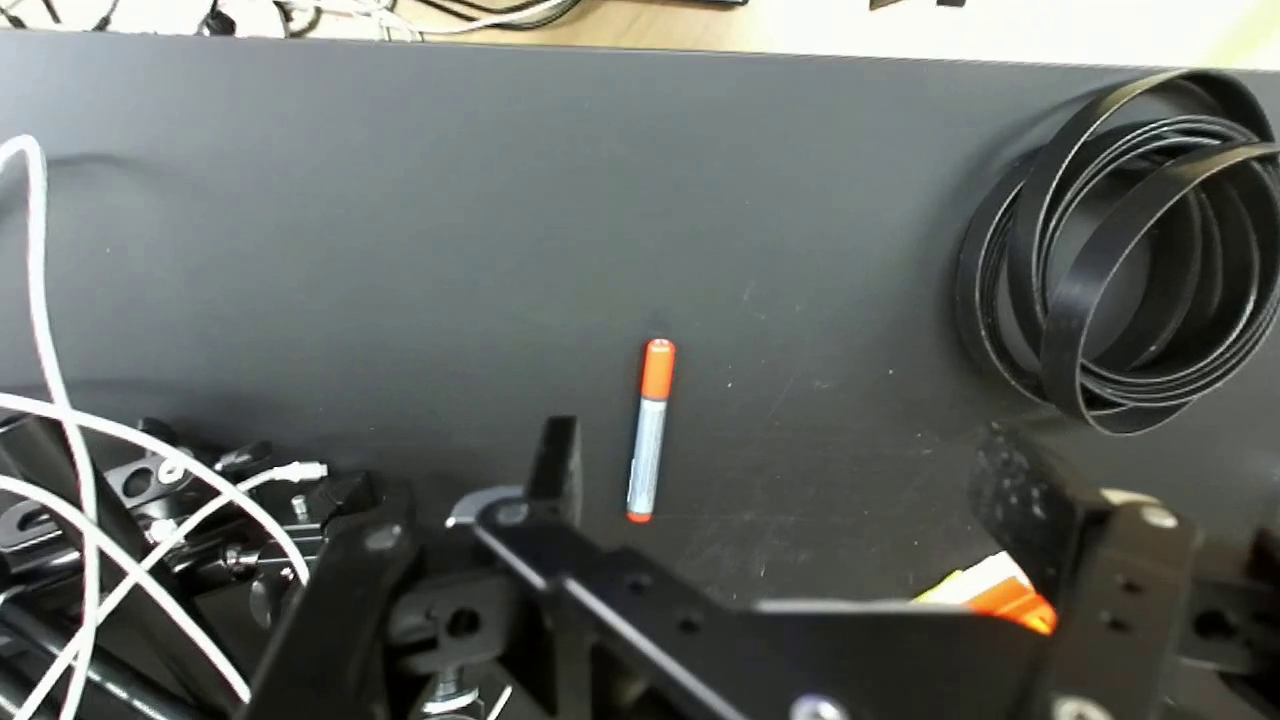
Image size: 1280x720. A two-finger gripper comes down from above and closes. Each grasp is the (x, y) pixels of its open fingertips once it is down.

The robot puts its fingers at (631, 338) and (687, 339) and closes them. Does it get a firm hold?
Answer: No

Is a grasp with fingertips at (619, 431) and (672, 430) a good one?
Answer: Yes

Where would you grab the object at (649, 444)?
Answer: [[619, 430], [673, 432]]

